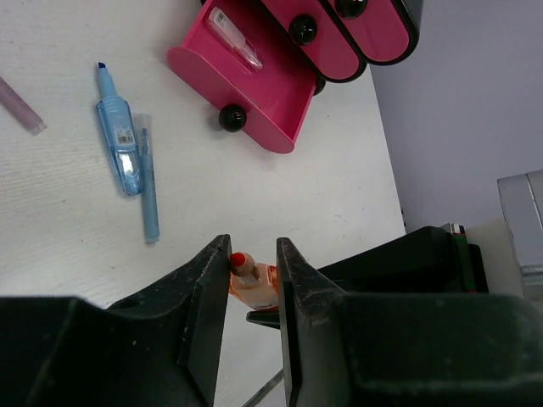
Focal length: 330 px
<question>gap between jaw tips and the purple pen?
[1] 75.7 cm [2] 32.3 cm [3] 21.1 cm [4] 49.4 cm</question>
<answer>[3] 21.1 cm</answer>
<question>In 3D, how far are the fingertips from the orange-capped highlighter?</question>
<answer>1.7 cm</answer>
